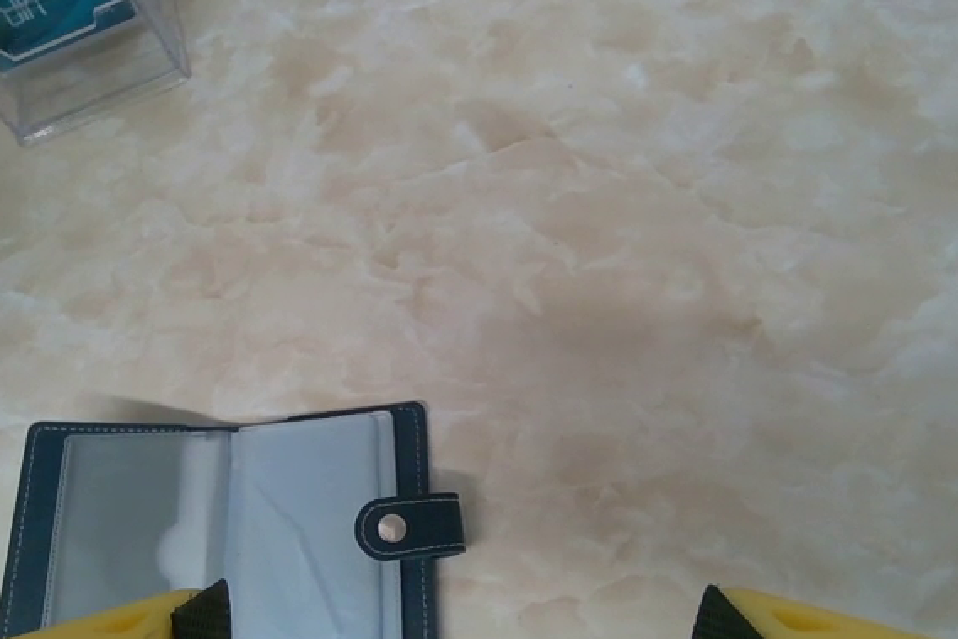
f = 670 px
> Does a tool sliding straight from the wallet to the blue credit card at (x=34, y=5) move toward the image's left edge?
yes
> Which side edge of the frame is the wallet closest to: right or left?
left
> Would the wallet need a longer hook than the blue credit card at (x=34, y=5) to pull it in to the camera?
no
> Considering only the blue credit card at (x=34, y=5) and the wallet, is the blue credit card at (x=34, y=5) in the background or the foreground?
the background
